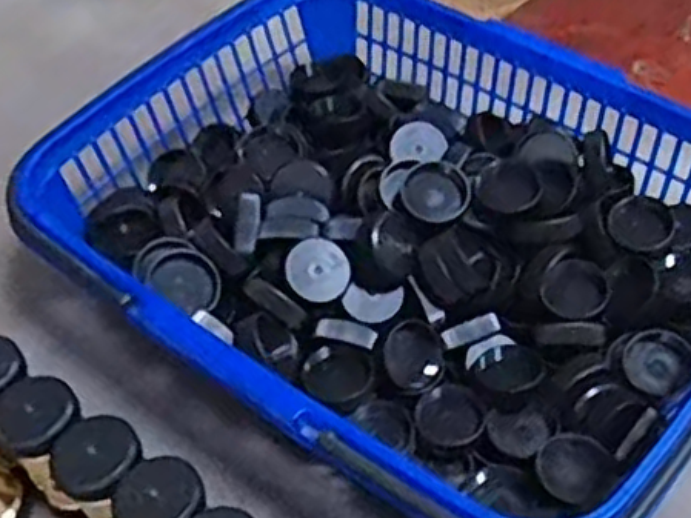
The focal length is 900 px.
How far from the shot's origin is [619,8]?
680mm

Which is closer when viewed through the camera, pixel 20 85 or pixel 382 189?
pixel 382 189

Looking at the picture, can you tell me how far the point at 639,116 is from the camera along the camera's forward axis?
474 millimetres

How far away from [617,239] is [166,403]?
250 mm

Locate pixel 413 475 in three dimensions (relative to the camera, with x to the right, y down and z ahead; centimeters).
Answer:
(2.6, 8.2, 33.9)

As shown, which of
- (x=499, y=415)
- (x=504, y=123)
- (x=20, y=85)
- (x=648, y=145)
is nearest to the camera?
(x=499, y=415)

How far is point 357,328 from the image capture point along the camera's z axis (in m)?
0.45

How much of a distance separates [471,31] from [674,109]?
13.0cm

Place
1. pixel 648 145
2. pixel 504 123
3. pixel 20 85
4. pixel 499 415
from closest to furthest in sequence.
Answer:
pixel 499 415
pixel 648 145
pixel 504 123
pixel 20 85

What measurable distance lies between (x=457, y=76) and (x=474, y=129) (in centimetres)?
5.8

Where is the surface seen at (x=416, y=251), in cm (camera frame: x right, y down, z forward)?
(3.6, -0.4, 44.8)

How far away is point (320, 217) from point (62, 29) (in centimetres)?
33.7

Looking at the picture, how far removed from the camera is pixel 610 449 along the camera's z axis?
1.320 ft

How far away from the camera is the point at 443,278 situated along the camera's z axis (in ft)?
1.45

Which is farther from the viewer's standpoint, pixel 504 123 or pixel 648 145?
pixel 504 123

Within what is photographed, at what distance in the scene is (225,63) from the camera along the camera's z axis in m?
0.55

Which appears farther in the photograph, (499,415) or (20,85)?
(20,85)

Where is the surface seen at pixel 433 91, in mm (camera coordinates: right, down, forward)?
(56, -106, 565)

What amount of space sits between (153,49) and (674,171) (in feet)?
1.27

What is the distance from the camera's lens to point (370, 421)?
1.411ft

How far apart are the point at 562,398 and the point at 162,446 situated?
20.4 cm

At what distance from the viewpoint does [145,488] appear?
37.2 centimetres

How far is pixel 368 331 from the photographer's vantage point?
0.45 m
